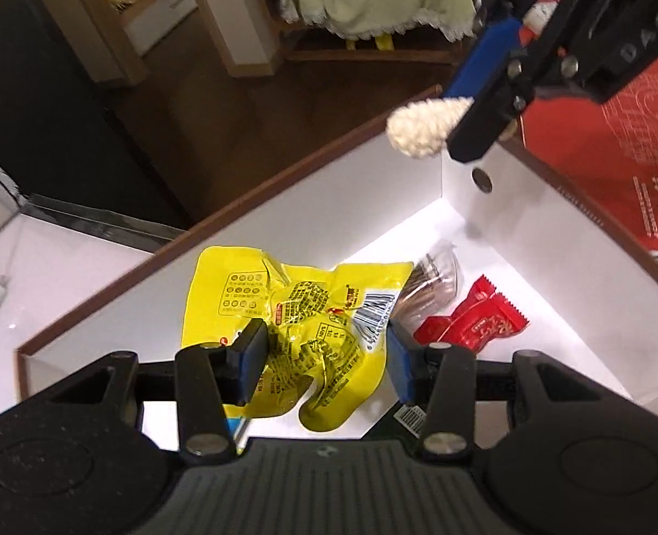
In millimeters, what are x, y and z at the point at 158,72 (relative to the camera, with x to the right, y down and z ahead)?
(-1102, -1231, 2233)

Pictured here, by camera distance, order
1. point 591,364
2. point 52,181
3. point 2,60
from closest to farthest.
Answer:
point 591,364 → point 2,60 → point 52,181

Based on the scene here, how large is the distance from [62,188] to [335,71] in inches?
56.35

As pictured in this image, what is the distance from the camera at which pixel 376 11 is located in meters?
1.45

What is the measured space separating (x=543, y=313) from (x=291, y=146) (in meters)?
1.42

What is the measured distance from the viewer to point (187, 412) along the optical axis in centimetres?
7.4

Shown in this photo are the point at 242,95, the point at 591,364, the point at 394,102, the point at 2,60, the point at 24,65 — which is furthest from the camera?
the point at 242,95

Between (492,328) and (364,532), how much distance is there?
0.767ft

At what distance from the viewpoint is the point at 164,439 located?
0.28 metres

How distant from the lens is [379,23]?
1.50 m

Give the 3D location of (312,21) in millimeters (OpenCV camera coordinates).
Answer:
(-72, -1058, 1528)

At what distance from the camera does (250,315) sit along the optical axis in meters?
0.17

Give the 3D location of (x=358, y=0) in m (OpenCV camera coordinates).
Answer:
(0.124, -1.105, 1.425)

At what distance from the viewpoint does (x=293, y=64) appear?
1.88 m

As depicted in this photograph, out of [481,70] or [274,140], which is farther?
[274,140]

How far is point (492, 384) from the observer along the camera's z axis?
0.10 meters

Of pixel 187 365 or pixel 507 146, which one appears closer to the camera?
pixel 187 365

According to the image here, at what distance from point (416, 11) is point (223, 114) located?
1.00 m

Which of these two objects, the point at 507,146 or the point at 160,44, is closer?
the point at 507,146

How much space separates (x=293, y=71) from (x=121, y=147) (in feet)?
4.13

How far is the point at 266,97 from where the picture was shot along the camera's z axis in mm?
1774

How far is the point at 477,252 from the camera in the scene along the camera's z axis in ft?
1.00

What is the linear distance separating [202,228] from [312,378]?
0.12 meters
